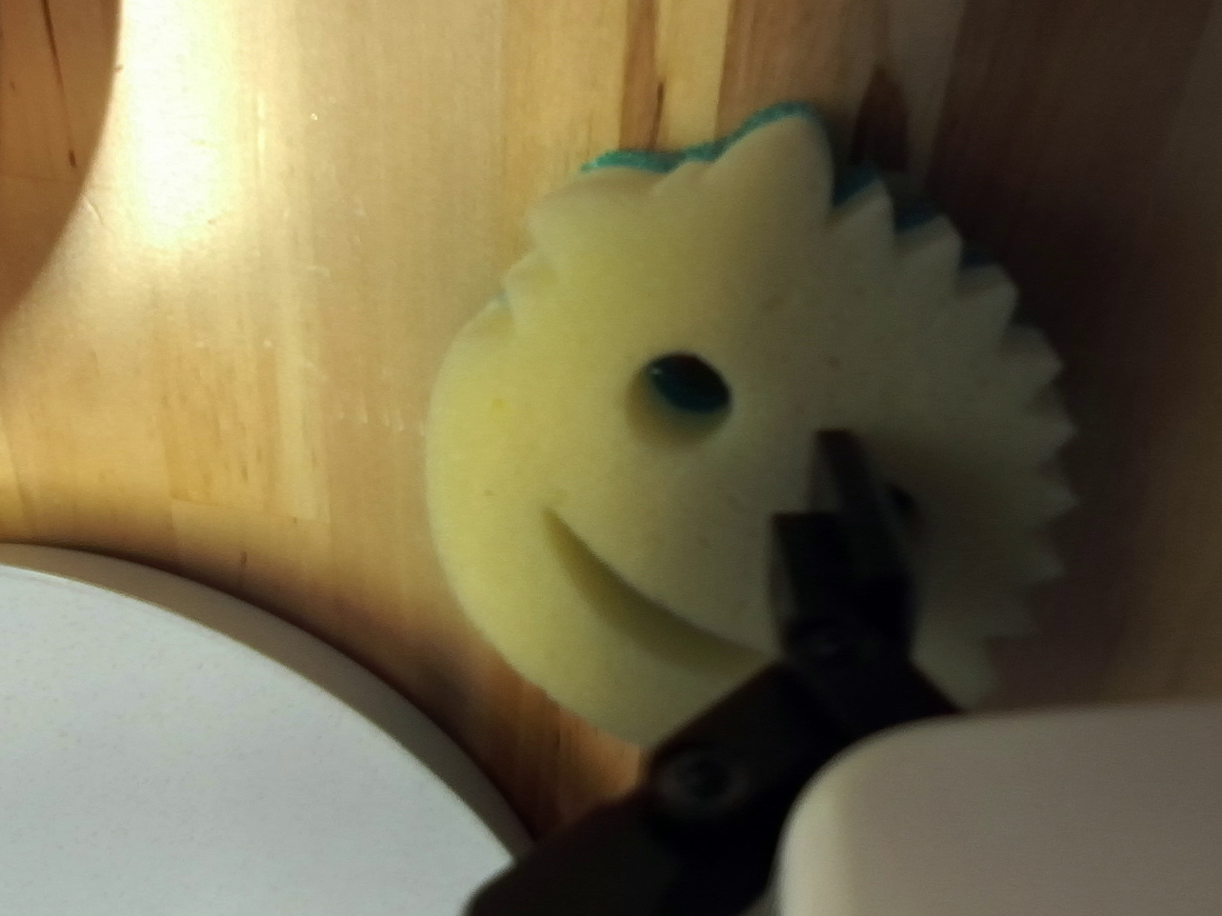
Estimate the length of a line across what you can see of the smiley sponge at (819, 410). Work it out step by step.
Real size ≈ 9.2 cm
Edge pixels: (428, 461), (1050, 381)
Apparent size = √((1050 − 428)² + (461 − 381)²) = 627 px
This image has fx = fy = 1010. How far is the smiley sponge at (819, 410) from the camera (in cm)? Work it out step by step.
Depth = focal length × real size / apparent size = 1010 × 9.2 / 627 = 14.8 cm
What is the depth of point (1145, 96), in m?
0.153
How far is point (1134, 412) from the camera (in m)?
0.176
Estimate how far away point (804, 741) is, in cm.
10.2
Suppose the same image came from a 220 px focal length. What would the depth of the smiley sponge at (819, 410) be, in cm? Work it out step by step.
Depth = focal length × real size / apparent size = 220 × 9.2 / 627 = 3.2 cm
